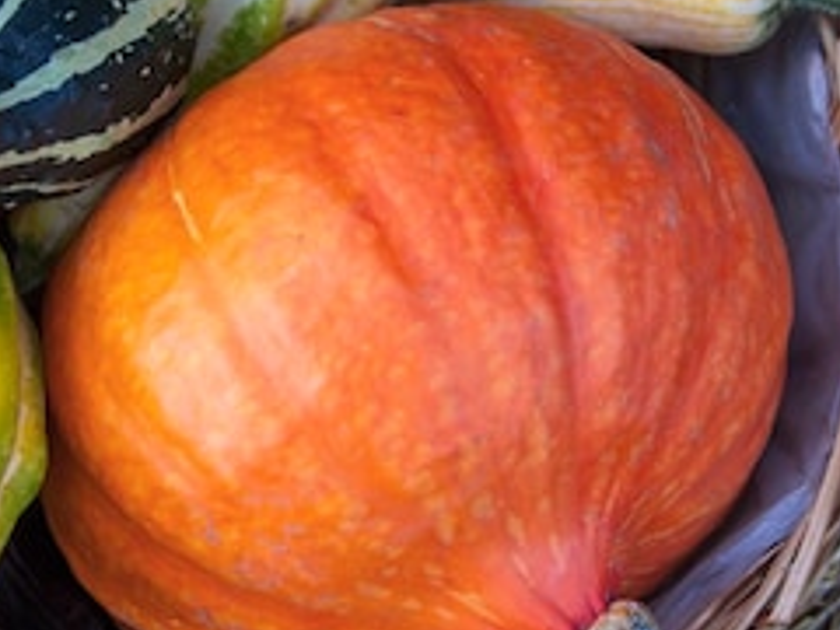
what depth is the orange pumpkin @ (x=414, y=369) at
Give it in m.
The depth is 0.682 m.

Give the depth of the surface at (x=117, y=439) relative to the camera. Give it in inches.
Close to 27.7 in.

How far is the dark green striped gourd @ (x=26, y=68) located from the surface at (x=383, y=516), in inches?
They're about 5.7 in apart.

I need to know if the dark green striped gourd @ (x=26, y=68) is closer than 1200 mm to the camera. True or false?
true

